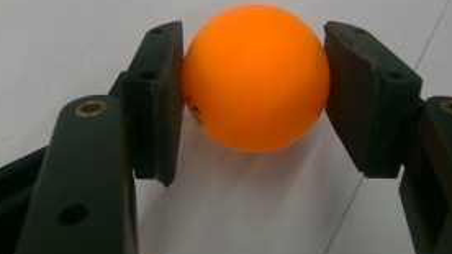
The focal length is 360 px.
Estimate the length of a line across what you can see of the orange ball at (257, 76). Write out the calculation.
Actual size ≈ 3.5 cm
Edges: (211, 138), (299, 20)
Size in pixels = √((299 − 211)² + (138 − 20)²) = 147 px
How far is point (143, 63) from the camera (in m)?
0.08
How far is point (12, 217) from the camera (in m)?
0.06
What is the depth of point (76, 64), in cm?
12.1
